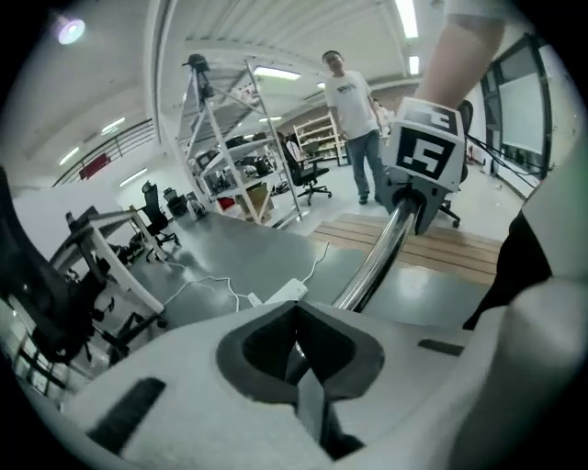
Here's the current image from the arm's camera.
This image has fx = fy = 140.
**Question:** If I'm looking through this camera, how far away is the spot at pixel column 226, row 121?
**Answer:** 1.27m.

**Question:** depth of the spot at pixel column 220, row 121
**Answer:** 1.20m.

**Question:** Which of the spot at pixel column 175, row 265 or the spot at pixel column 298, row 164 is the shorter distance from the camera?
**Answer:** The spot at pixel column 175, row 265.

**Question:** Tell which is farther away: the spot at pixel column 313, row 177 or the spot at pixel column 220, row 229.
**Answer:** The spot at pixel column 313, row 177.

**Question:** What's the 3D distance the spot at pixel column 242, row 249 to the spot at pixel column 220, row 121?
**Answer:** 1.46m.

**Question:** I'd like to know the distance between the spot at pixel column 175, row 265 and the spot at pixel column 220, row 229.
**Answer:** 0.65m.

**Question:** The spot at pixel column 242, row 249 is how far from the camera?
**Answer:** 1.01m.

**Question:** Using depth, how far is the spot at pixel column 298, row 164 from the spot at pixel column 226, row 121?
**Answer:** 1.12m.

